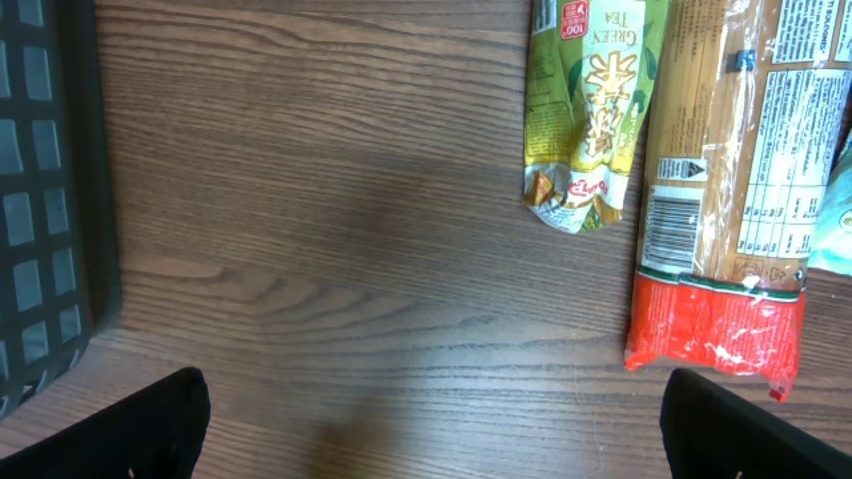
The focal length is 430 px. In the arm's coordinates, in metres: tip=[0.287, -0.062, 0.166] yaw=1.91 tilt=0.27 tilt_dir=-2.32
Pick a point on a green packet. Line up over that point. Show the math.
Green packet: at (595, 40)
Spot straight below the gripper: (464, 234)
Gap right in the image ≈ 0.057 m
Gap up in the image ≈ 0.099 m
Image right, in the arm's axes = (cos(yaw), sin(yaw)) = (cos(1.91), sin(1.91)) = (-0.333, 0.943)
Image up, in the arm's axes = (-sin(yaw), cos(yaw)) = (-0.943, -0.333)
Move = gap right * image right + gap up * image up = 0.057 * (-0.333, 0.943) + 0.099 * (-0.943, -0.333) = (-0.112, 0.021) m
Goal = tip + move = (0.287, -0.062) + (-0.112, 0.021) = (0.175, -0.041) m
Distance to move = sqrt((-0.112)^2 + 0.021^2) = 0.114 m
Lined up before the move (within 0.02 m)? 0.114 >= 0.02, so no
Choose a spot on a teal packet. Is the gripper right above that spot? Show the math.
Teal packet: at (832, 234)
Spot straight below the gripper: (464, 234)
Gap right in the image ≈ 0.180 m
Gap up in the image ≈ 0.013 m
Image right, in the arm's axes = (cos(yaw), sin(yaw)) = (cos(1.91), sin(1.91)) = (-0.333, 0.943)
Image up, in the arm's axes = (-sin(yaw), cos(yaw)) = (-0.943, -0.333)
Move = gap right * image right + gap up * image up = 0.180 * (-0.333, 0.943) + 0.013 * (-0.943, -0.333) = (-0.072, 0.165) m
Goal = tip + move = (0.287, -0.062) + (-0.072, 0.165) = (0.215, 0.103) m
Distance to move = sqrt((-0.072)^2 + 0.165^2) = 0.180 m
Lined up (within 0.02 m)? 0.180 >= 0.02, so no
